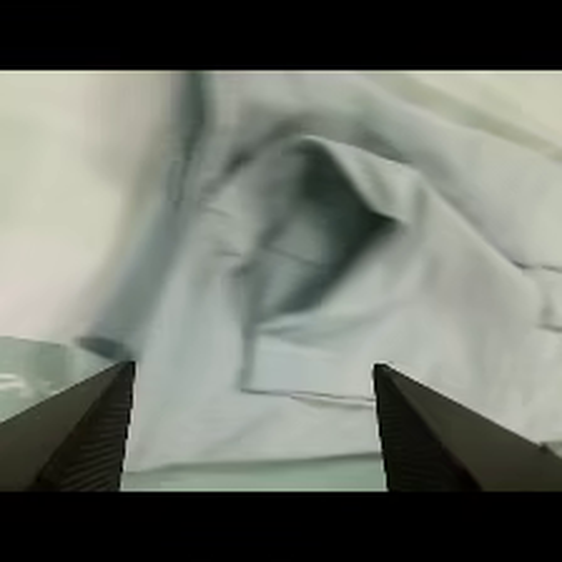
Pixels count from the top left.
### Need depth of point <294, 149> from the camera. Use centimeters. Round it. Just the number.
28

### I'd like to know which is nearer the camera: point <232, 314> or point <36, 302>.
point <36, 302>

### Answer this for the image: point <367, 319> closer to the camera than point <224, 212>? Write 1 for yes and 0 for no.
0

